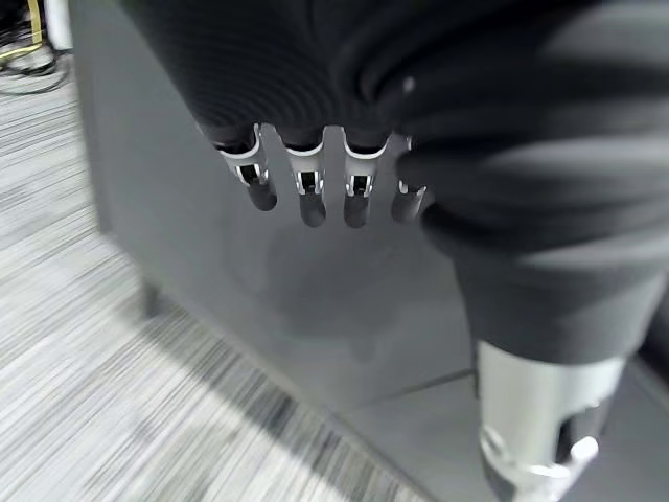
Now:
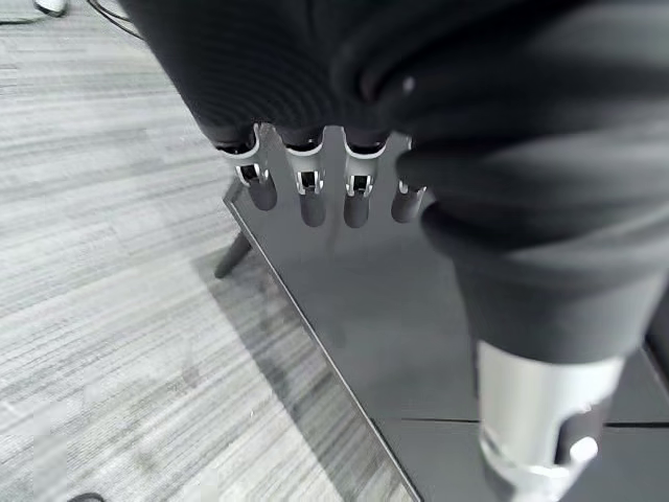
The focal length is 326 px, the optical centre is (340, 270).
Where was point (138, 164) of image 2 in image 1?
[24, 225]
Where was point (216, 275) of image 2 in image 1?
[148, 314]
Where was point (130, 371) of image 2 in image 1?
[71, 447]
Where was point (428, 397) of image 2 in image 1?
[368, 375]
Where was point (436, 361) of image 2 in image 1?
[357, 335]
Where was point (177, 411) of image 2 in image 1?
[138, 472]
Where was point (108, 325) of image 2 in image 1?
[32, 406]
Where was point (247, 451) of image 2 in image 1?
[231, 486]
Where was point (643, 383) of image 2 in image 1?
hidden
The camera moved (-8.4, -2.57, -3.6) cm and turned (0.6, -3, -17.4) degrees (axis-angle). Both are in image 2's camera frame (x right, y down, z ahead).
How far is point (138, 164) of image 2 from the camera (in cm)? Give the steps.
Same point in image 1: (24, 225)
Lens distortion: small
With the camera's turn undone = (24, 225) rotated by (-0.6, 3, 17.4) degrees = (82, 145)
Parallax in x = 82 - 138 = -56 px
Pixels from centre = 82 - 340 = -258 px
Depth = (focal length * move right - pixels from centre * move ahead) / parallax = (326 * (-8.4) - (-258) * (-3.6)) / (-56) = (-2738.4 - 928.8) / (-56) = -3667.2 / (-56) = 65.5 cm
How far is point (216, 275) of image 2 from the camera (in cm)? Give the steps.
Same point in image 1: (148, 314)
Lens distortion: small
With the camera's turn undone = (148, 314) rotated by (-0.6, 3, 17.4) degrees = (165, 261)
Parallax in x = 165 - 216 = -51 px
Pixels from centre = 165 - 340 = -175 px
Depth = (focal length * move right - pixels from centre * move ahead) / parallax = (326 * (-8.4) - (-175) * (-3.6)) / (-51) = (-2738.4 - 630) / (-51) = -3368.4 / (-51) = 66.0 cm
